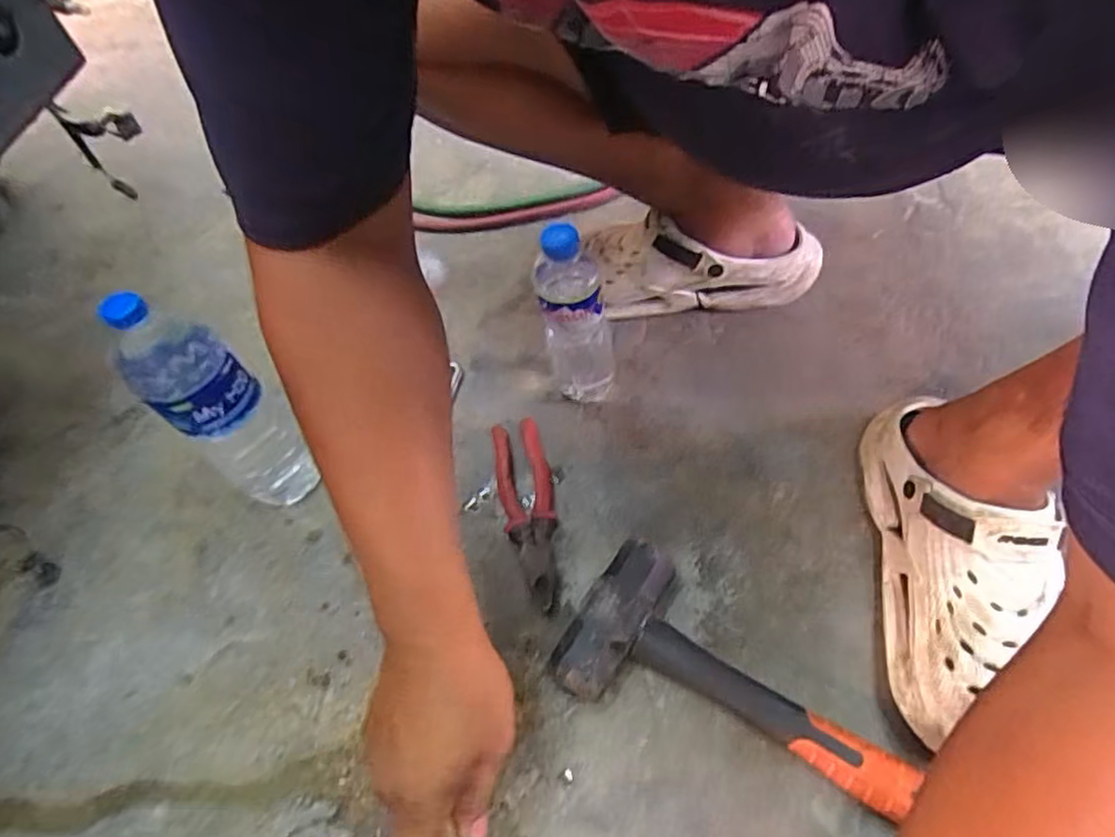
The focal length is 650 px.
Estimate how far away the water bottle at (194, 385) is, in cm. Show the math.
Edges: (103, 299), (313, 490)
Real size across the line of sight: about 25.3 cm
Size in the image = sqrt((313 - 103)^2 + (490 - 299)^2) = 284 px
Depth = focal length * real size / size in the image = 650 * 25.3 / 284 = 57.9 cm
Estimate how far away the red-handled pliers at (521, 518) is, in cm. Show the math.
Edges: (525, 417), (546, 616)
Real size across the line of sight: about 19.0 cm
Size in the image = sqrt((546 - 525)^2 + (616 - 417)^2) = 200 px
Depth = focal length * real size / size in the image = 650 * 19.0 / 200 = 61.8 cm
